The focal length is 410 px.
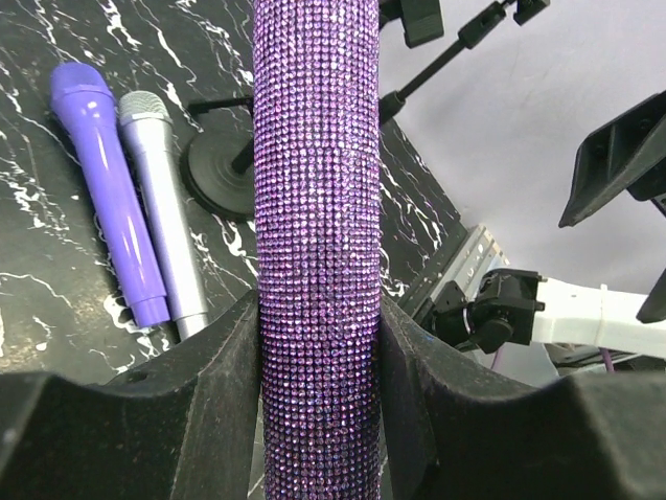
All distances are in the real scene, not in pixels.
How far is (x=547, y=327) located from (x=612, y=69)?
1.235 ft

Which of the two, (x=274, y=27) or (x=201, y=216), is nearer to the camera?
(x=274, y=27)

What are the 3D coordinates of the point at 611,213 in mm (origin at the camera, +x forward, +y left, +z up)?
(658, -446, 58)

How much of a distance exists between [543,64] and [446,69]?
0.143m

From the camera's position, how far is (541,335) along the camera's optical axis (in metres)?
0.466

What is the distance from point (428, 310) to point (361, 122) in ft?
1.643

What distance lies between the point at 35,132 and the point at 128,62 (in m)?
0.136

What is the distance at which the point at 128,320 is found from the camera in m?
0.331

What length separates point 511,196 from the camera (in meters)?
0.724

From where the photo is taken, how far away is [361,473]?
69 mm

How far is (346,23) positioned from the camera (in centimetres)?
11.5

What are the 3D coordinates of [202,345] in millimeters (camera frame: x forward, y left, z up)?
(91, 29, -21)

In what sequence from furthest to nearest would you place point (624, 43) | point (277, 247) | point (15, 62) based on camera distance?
point (624, 43) → point (15, 62) → point (277, 247)

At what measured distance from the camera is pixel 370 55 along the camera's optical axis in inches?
4.77

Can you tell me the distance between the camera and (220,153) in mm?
434

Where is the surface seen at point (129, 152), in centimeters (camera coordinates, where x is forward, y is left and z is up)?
(37.0, 18.7, 8.9)

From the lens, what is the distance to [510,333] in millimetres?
472

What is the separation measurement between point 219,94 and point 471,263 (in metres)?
0.488

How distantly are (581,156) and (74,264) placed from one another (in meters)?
0.385

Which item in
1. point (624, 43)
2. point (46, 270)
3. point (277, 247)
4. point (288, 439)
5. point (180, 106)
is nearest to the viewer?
point (288, 439)

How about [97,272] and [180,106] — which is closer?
[97,272]

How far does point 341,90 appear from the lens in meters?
0.114

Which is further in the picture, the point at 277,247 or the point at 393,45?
the point at 393,45
